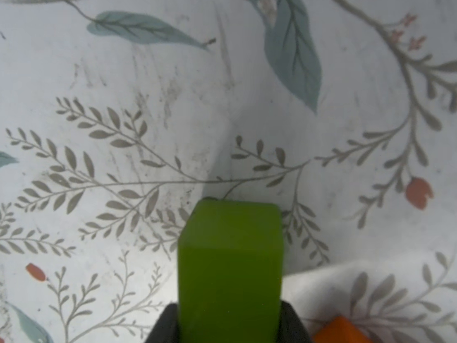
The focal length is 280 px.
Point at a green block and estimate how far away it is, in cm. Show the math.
Location: (230, 254)
Opposite edges: (178, 306), (279, 306)
Span in the image = 279 − 178 = 101 px
Physical span ≈ 2.8 cm
Distance from the camera = focal length × physical span ÷ span in the image = 280 × 2.8 ÷ 101 = 7.8 cm
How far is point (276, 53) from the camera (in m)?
0.088
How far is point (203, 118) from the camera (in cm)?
9.6
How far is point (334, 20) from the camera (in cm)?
8.3
